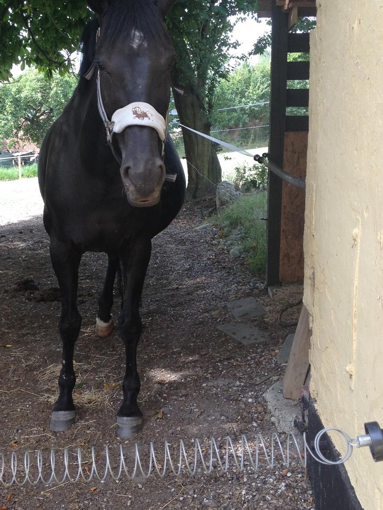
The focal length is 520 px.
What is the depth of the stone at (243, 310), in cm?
496.9
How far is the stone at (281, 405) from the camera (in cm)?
316.8
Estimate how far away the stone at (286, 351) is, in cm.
385.0
